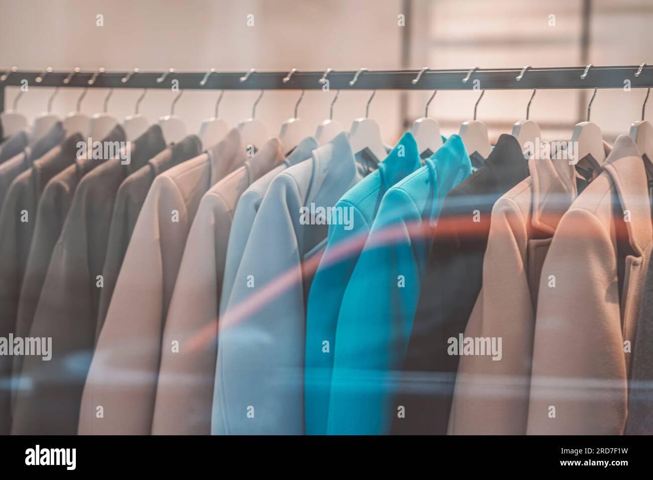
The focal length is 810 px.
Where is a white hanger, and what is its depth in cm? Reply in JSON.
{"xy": [588, 134], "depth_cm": 152.7}
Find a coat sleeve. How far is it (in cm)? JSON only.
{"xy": [264, 327], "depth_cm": 147.1}
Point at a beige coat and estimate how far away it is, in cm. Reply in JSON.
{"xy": [149, 295], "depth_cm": 152.3}
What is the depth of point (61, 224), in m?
1.618
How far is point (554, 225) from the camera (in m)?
1.408
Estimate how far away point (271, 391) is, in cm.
146.5
